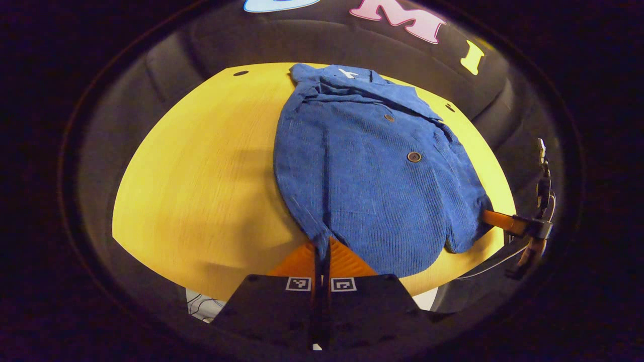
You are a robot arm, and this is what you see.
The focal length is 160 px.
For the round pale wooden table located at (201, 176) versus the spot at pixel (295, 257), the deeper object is the round pale wooden table located at (201, 176).
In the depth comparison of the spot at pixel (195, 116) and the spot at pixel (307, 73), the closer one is the spot at pixel (195, 116).
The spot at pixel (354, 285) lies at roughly 7 cm from the camera.
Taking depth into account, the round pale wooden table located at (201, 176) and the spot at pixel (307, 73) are 35 cm apart.
